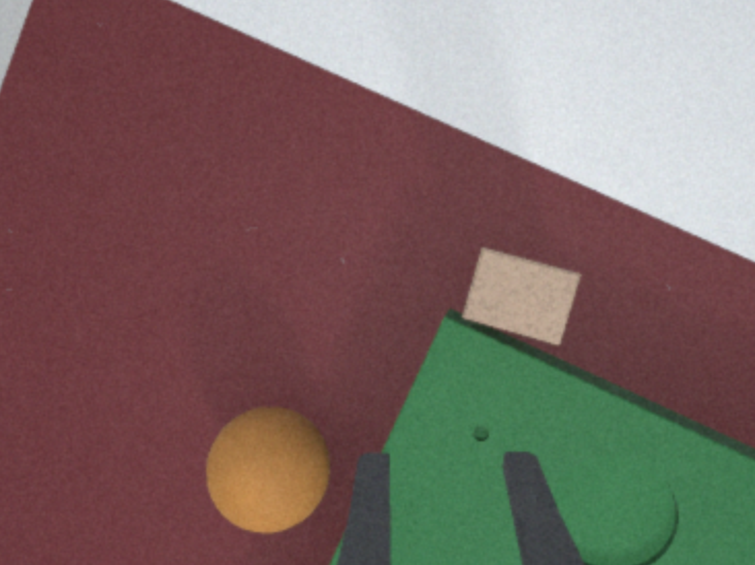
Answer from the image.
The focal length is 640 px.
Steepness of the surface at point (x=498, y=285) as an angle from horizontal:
0 degrees
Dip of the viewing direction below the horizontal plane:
80 degrees
